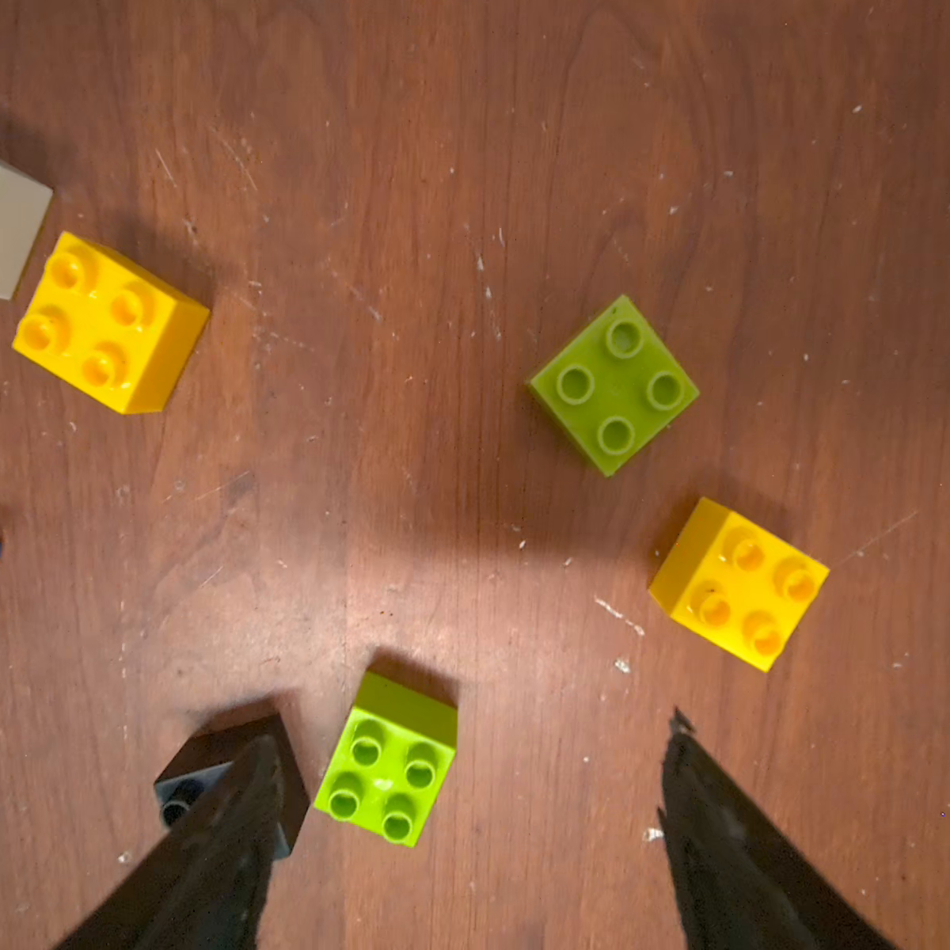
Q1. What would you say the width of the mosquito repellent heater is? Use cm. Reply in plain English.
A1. No mosquito repellent heater in view, so I can't say.

Q2. Find a lime green brick. Give the pixel, then the depth in cm.
A2. x=387, y=759, 14.7 cm

Q3. Point to the olive green brick.
A3. x=613, y=385

